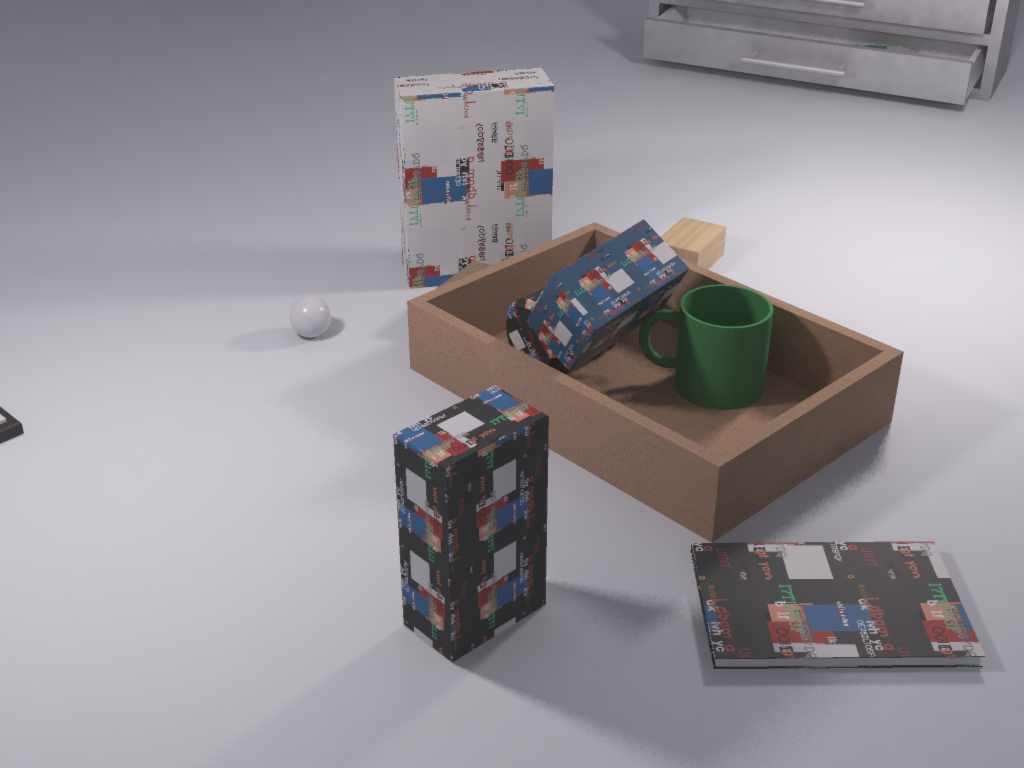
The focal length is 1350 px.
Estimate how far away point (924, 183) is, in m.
1.717
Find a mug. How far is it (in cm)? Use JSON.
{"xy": [716, 351], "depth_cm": 122.4}
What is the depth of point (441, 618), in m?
0.959
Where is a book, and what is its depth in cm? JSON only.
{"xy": [831, 606], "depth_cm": 100.8}
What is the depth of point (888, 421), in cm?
123.8
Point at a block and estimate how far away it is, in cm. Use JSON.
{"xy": [696, 241], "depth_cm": 148.7}
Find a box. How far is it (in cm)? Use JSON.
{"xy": [473, 169], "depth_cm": 141.1}
